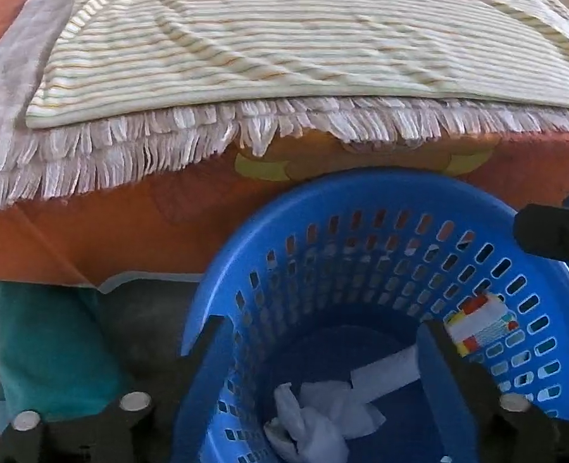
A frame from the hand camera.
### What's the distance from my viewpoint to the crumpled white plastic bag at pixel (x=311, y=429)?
33.8 cm

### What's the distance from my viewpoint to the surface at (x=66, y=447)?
6.7 cm

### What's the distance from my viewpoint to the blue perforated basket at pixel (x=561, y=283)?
20.4 cm

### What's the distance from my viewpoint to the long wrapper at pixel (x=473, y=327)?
29.0 cm

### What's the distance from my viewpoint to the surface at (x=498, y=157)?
21.9 cm

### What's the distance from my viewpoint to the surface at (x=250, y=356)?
30.4 cm

